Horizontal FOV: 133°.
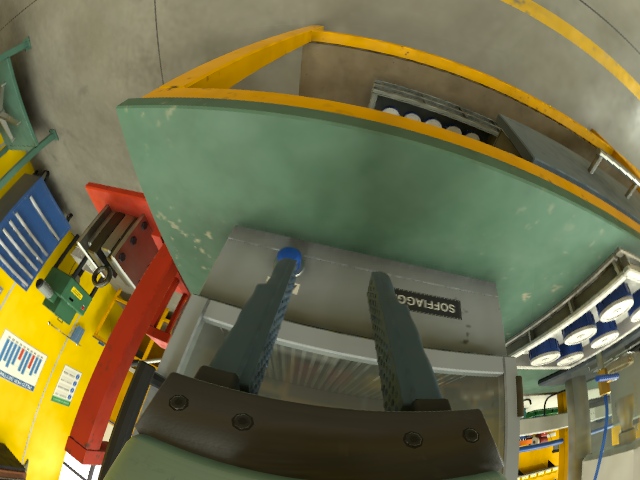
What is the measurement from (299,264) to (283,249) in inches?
0.78

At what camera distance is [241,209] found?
10.40 inches

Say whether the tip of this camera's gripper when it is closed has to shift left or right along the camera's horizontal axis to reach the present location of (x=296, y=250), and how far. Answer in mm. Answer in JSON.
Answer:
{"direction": "left", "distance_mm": 29}

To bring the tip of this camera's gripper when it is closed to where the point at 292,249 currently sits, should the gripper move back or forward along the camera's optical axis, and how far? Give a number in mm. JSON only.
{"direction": "forward", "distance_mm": 80}

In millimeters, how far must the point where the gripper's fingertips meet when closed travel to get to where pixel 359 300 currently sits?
85

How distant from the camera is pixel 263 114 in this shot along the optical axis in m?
0.185

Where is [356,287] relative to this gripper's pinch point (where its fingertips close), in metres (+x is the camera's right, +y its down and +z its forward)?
(0.026, 0.021, 0.082)

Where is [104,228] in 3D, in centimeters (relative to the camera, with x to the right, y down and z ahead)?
(-69.6, -3.7, 69.8)

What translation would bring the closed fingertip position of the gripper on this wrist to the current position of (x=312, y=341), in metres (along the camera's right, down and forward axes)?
(-0.013, 0.053, 0.030)

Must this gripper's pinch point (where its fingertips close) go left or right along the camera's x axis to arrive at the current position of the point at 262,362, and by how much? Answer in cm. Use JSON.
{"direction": "left", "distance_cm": 2.7}

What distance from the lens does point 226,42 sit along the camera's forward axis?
83.8 cm

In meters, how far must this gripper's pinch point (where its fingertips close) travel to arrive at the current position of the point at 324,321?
0.073

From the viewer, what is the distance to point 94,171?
60.05 inches

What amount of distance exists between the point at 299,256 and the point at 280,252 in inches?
0.68

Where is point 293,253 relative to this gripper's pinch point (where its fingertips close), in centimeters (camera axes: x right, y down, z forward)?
(-3.1, -1.1, 7.7)

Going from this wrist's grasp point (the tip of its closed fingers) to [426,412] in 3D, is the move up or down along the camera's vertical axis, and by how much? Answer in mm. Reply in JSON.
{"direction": "down", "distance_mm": 19}

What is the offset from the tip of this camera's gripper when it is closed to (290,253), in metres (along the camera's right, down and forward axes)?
(-0.034, -0.011, 0.077)

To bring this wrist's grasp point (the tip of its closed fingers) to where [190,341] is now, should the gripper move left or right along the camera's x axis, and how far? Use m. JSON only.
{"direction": "left", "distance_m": 0.107}

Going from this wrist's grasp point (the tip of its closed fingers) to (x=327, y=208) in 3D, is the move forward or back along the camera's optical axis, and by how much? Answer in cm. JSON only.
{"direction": "forward", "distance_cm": 7.5}
